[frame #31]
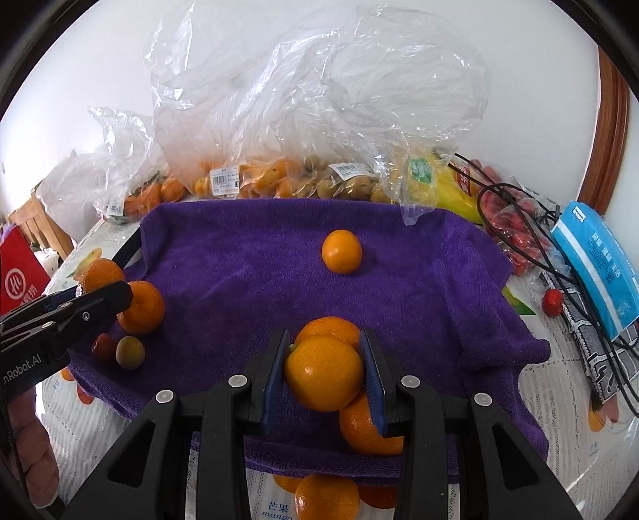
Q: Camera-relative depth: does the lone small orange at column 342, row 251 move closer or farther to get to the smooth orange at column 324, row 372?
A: Closer
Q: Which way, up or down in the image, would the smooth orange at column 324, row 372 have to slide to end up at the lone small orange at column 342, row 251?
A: Up
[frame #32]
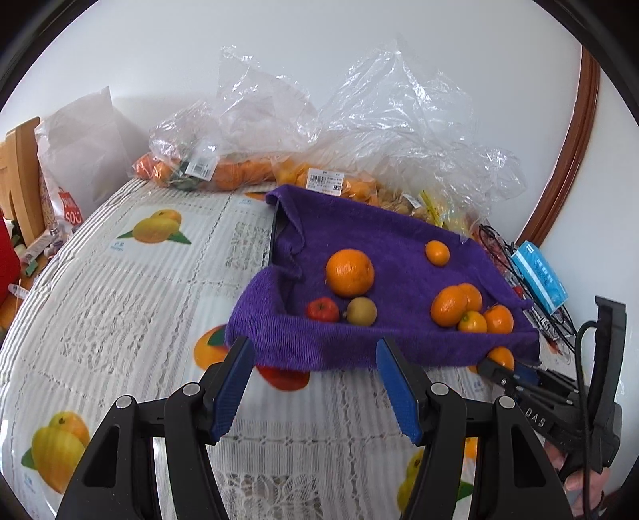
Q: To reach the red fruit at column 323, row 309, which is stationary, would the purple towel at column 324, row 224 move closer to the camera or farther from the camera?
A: Closer
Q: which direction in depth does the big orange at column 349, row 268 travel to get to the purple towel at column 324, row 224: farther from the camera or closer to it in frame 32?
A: Farther
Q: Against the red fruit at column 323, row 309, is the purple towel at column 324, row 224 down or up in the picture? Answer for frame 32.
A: Up
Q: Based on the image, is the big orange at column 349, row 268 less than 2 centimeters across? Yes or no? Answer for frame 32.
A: No
